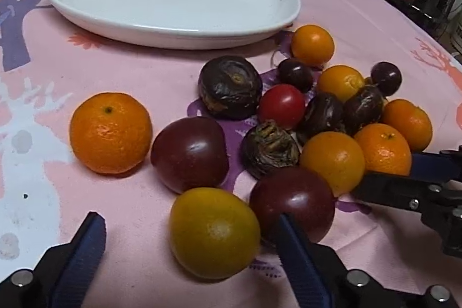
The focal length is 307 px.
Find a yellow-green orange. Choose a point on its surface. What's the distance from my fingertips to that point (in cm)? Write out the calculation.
Where the fingertips would meet: at (189, 220), depth ≈ 13.1 cm
Yellow-green orange: at (213, 231), depth ≈ 11.5 cm
Ahead = object depth − fingertip depth = 11.5 − 13.1 = -1.6 cm
Right of the fingertips ≈ 0.9 cm
Down from the fingertips ≈ 0.1 cm
Total distance = √(ahead² + right² + down²) = √((-1.6)² + 0.9² + 0.1²) = 1.8 cm
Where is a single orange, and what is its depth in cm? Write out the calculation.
Location: (110, 132)
Edge pixels: (68, 134), (152, 134)
Size in pixels = 152 − 68 = 84 px
True size ≈ 4.3 cm
Depth = focal length × true size ÷ size in pixels = 307 × 4.3 ÷ 84 = 15.7 cm
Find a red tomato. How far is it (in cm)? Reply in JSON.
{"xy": [281, 106], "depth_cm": 18.1}
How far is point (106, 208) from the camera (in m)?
0.148
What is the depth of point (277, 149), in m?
0.163
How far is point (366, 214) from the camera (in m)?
0.160
